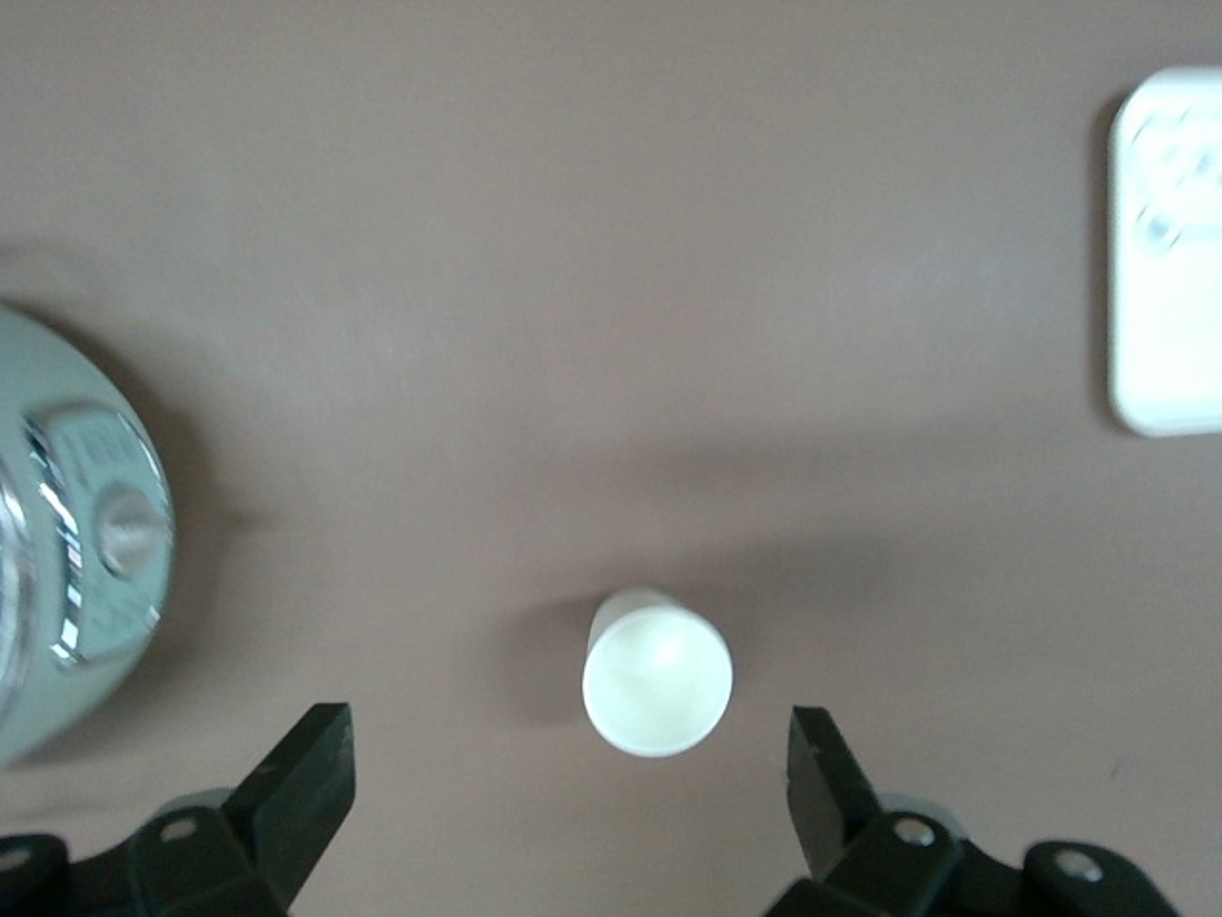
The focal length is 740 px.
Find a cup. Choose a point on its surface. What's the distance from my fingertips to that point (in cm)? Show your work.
Where the fingertips would meet: at (570, 746), depth ≈ 16.4 cm
Cup: at (659, 673), depth ≈ 37.4 cm
Ahead = object depth - fingertip depth = 37.4 - 16.4 = 21.0 cm
Right of the fingertips ≈ 3.2 cm
Down from the fingertips ≈ 4.2 cm
Total distance = sqrt(ahead^2 + right^2 + down^2) = sqrt(21.0^2 + 3.2^2 + 4.2^2) = 21.7 cm
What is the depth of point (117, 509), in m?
0.33
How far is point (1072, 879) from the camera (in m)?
0.09
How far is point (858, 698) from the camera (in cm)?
48.0
